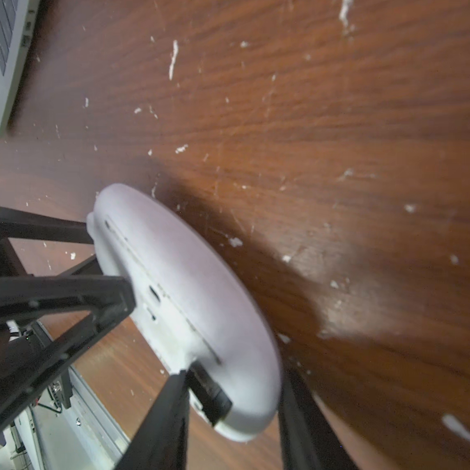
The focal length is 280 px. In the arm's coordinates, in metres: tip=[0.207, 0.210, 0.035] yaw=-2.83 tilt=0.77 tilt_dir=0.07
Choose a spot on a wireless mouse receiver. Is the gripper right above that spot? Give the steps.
Wireless mouse receiver: pixel (208, 390)
Going straight down, the gripper lands at: (225, 387)
Error right in the image ≈ -0.001 m
Error up in the image ≈ 0.003 m
Image right, in the arm's axes = (cos(yaw), sin(yaw)) = (cos(-2.83), sin(-2.83)) = (-0.952, -0.307)
Image up, in the arm's axes = (-sin(yaw), cos(yaw)) = (0.307, -0.952)
Move = error right × image right + error up × image up = -0.001 × (-0.952, -0.307) + 0.003 × (0.307, -0.952) = (0.002, -0.003) m
Goal = tip + move = (0.207, 0.210) + (0.002, -0.003) = (0.209, 0.207) m
Distance to move = √(0.002² + (-0.003)²) = 0.004 m
Lined up (within 0.02 m)? 0.004 < 0.02, so yes
